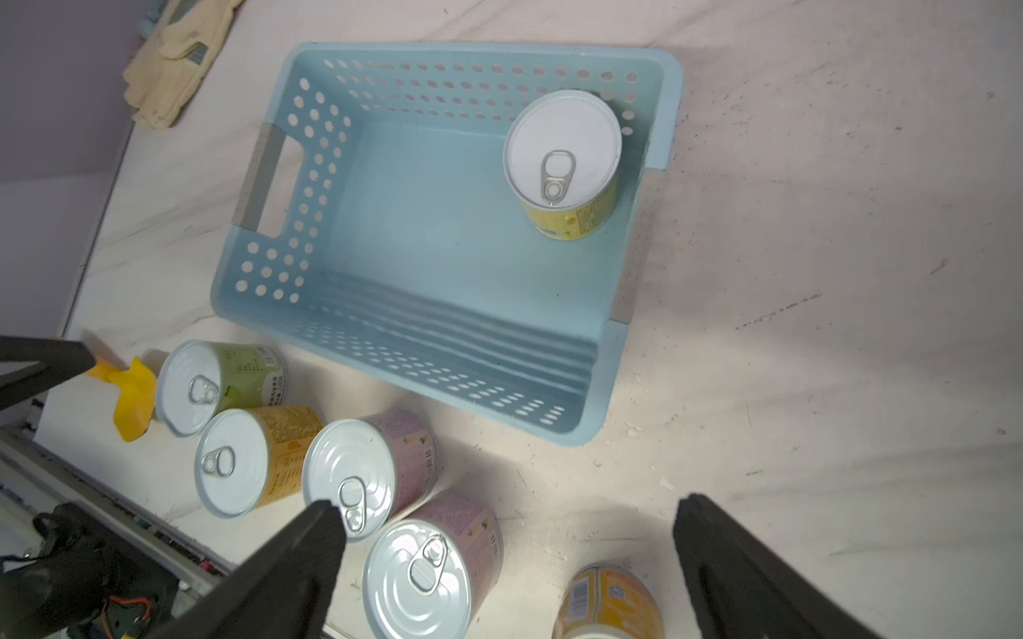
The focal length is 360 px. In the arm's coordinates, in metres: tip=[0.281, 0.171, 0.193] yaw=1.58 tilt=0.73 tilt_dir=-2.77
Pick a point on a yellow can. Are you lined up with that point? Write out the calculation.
Yellow can: pixel (562, 145)
Going straight down, the gripper lands at: (580, 438)
Gap right in the image ≈ 0.003 m
Gap up in the image ≈ 0.176 m
Image right, in the arm's axes = (cos(yaw), sin(yaw)) = (cos(1.58), sin(1.58)) = (-0.009, 1.000)
Image up, in the arm's axes = (-sin(yaw), cos(yaw)) = (-1.000, -0.009)
Move = gap right · image right + gap up · image up = 0.003 · (-0.009, 1.000) + 0.176 · (-1.000, -0.009) = (-0.176, 0.001) m
New position = tip + move = (0.281, 0.171) + (-0.176, 0.001) = (0.105, 0.172) m
Distance to move = √((-0.176)² + 0.001²) = 0.176 m
Lined up (within 0.02 m)? 0.176 ≥ 0.02, so no
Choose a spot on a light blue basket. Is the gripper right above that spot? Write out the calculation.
Light blue basket: pixel (410, 278)
Going straight down, the gripper lands at: (580, 438)
Gap right in the image ≈ -0.144 m
Gap up in the image ≈ 0.122 m
Image right, in the arm's axes = (cos(yaw), sin(yaw)) = (cos(1.58), sin(1.58)) = (-0.009, 1.000)
Image up, in the arm's axes = (-sin(yaw), cos(yaw)) = (-1.000, -0.009)
Move = gap right · image right + gap up · image up = -0.144 · (-0.009, 1.000) + 0.122 · (-1.000, -0.009) = (-0.121, -0.145) m
New position = tip + move = (0.281, 0.171) + (-0.121, -0.145) = (0.160, 0.026) m
Distance to move = √((-0.121)² + (-0.145)²) = 0.189 m
Lined up (within 0.02 m)? 0.189 ≥ 0.02, so no
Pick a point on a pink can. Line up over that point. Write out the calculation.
Pink can: pixel (371, 460)
Going straight down, the gripper lands at: (580, 438)
Gap right in the image ≈ -0.132 m
Gap up in the image ≈ -0.013 m
Image right, in the arm's axes = (cos(yaw), sin(yaw)) = (cos(1.58), sin(1.58)) = (-0.009, 1.000)
Image up, in the arm's axes = (-sin(yaw), cos(yaw)) = (-1.000, -0.009)
Move = gap right · image right + gap up · image up = -0.132 · (-0.009, 1.000) + (-0.013) · (-1.000, -0.009) = (0.014, -0.132) m
New position = tip + move = (0.281, 0.171) + (0.014, -0.132) = (0.295, 0.039) m
Distance to move = √(0.014² + (-0.132)²) = 0.133 m
Already lined up (within 0.02 m)? 0.133 ≥ 0.02, so no
